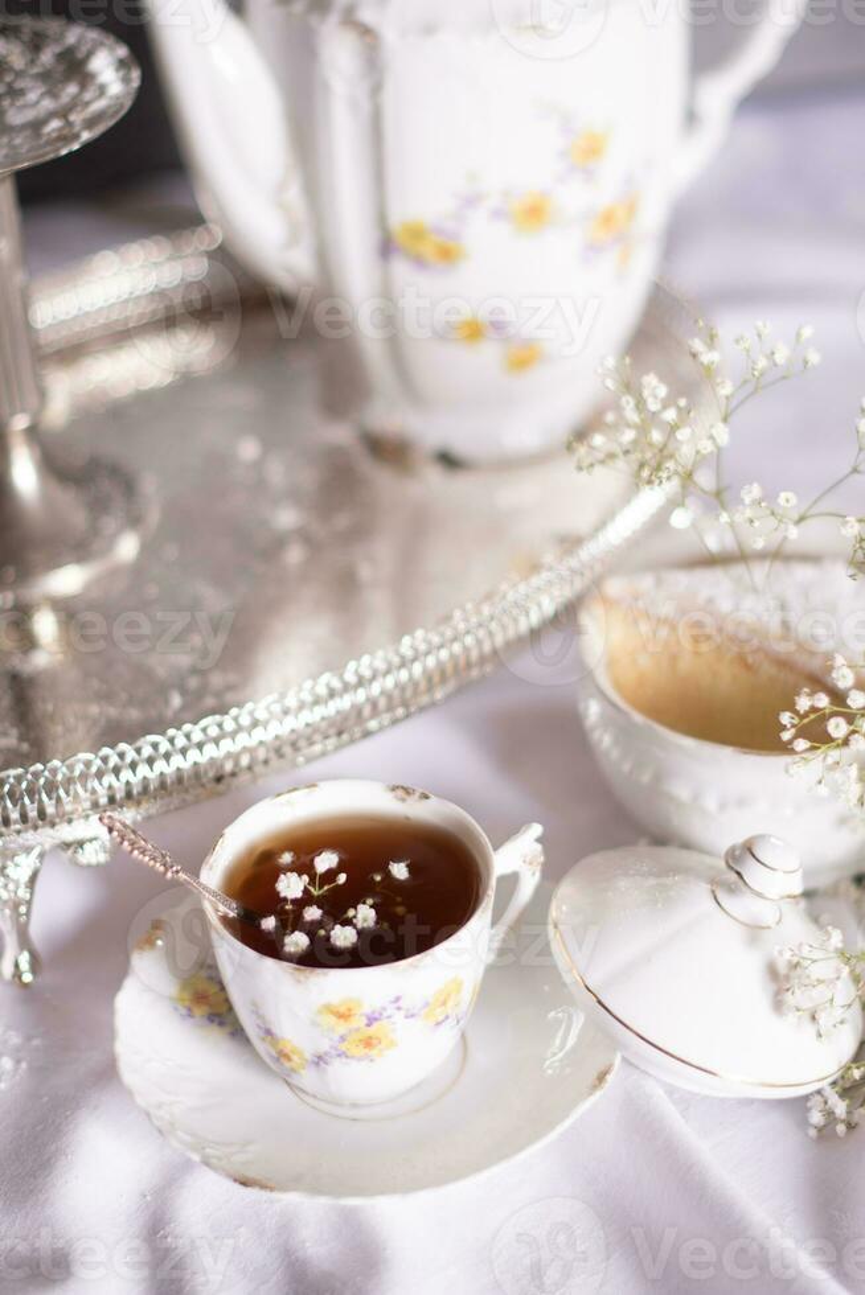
- Quick one: the spot at (400, 132) or the white porcelain teacup, which is farther out from the camera?
- The spot at (400, 132)
- In this picture, how far from the camera is the white saucer?
- 0.590 metres
- How much distance separates the camera from the silver teaspoon?
- 0.592 metres
- Can you tell me whether the spot at (175, 537) or the spot at (150, 969) is closer to the camera?
- The spot at (150, 969)
- What's the distance from my viewpoint to the spot at (236, 149)?
- 0.789 metres
- The white saucer near (329, 1151) and the silver teaspoon near (179, 872): distance?
- 0.085 metres
